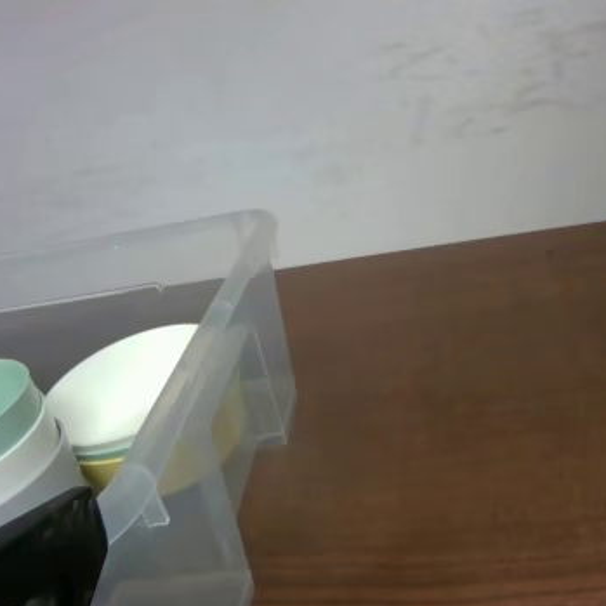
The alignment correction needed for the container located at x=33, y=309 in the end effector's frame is 27 cm to the left and 11 cm down.
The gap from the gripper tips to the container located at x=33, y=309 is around 43 cm.
